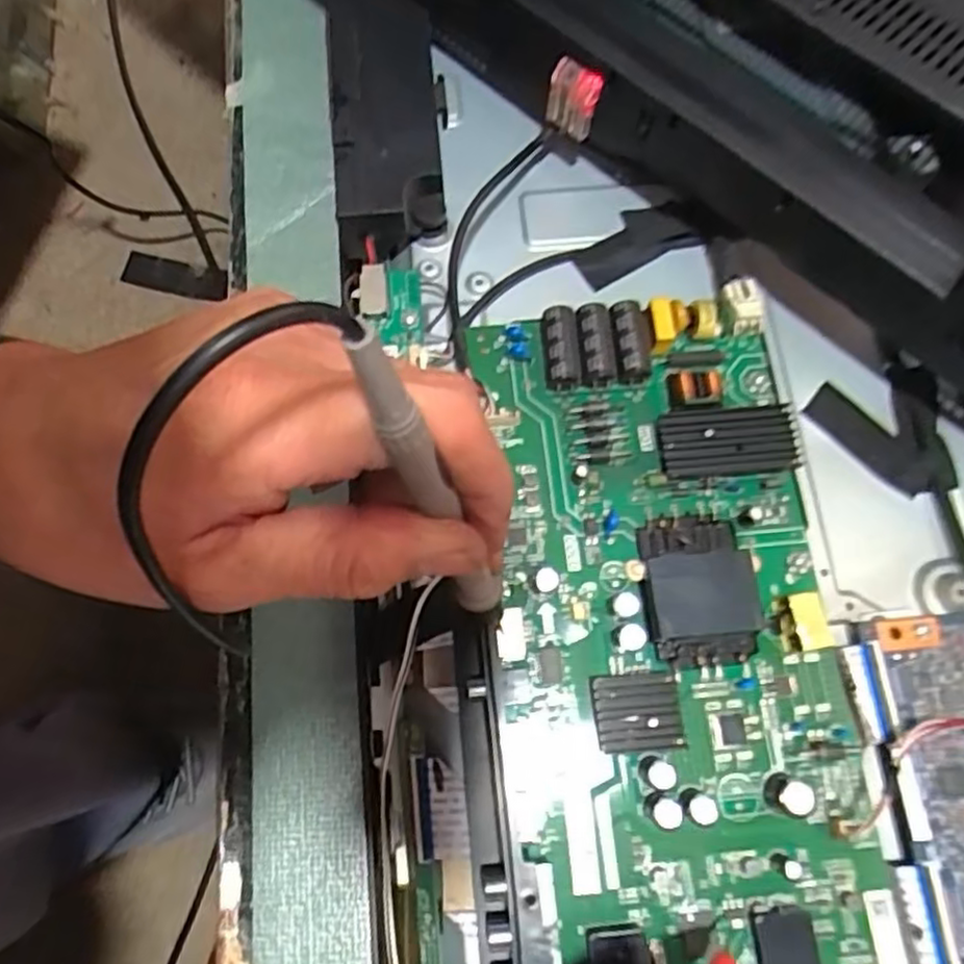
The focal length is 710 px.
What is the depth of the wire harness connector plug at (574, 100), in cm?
30.3
